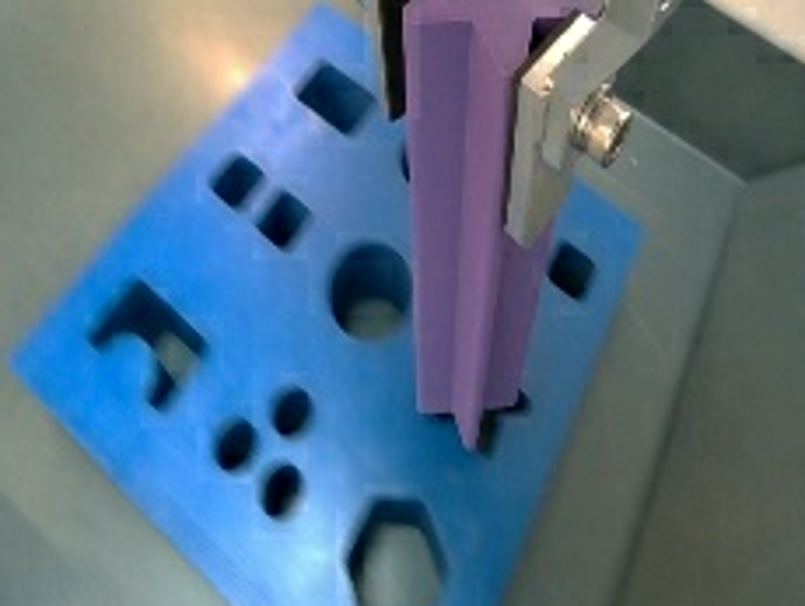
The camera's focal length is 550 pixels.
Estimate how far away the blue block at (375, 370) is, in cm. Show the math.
True size ≈ 21.9 cm
Edge pixels: (161, 187), (533, 506)
Size in the image = √((533 − 161)² + (506 − 187)²) = 490 px
Depth = focal length × true size / size in the image = 550 × 21.9 / 490 = 24.6 cm
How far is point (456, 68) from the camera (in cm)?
12.7
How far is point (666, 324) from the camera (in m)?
0.331
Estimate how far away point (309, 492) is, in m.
0.231
